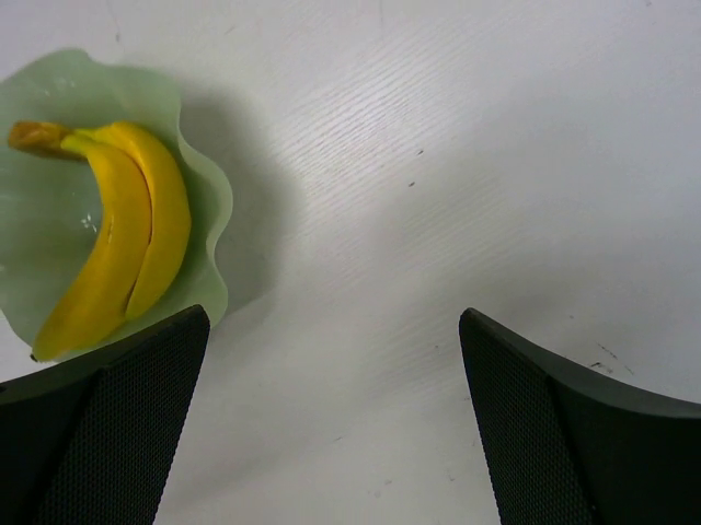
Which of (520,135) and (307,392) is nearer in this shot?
(520,135)

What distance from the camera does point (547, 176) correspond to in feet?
0.893

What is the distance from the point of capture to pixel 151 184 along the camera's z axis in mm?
283

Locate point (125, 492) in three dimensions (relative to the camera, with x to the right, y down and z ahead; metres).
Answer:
(-0.052, 0.051, 0.097)

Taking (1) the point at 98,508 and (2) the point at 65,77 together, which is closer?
(1) the point at 98,508

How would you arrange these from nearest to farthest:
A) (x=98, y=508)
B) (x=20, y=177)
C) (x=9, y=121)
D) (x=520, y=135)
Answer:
(x=98, y=508)
(x=520, y=135)
(x=9, y=121)
(x=20, y=177)

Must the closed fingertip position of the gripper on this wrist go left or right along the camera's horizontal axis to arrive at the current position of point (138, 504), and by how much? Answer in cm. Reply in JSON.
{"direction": "left", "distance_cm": 4.5}

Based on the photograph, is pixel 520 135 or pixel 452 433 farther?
pixel 452 433

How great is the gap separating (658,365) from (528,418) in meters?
0.247

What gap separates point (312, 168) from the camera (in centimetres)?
30.9

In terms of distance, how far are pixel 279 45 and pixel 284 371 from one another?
0.244 m

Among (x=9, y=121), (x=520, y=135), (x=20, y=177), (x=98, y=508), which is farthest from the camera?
(x=20, y=177)

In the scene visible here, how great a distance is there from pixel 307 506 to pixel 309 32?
374mm

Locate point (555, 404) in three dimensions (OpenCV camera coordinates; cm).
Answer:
(3.9, 2.5, 8.0)

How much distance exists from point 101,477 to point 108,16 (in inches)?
14.23

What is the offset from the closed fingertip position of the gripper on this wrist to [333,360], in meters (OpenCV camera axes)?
(-0.007, 0.054, 0.184)

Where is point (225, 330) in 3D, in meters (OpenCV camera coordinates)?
(-0.104, 0.051, 0.353)

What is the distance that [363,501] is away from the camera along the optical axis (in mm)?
351

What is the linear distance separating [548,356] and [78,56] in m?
0.322

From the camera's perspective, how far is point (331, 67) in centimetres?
29.2

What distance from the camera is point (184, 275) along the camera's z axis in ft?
1.113

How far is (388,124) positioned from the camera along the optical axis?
29.0cm

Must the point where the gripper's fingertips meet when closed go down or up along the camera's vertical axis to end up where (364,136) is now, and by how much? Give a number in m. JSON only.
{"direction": "up", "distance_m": 0.108}

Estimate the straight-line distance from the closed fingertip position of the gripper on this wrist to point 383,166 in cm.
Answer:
17.3

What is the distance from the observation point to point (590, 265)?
0.903 feet

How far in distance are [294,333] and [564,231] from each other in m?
0.207

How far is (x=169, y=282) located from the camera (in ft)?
1.042
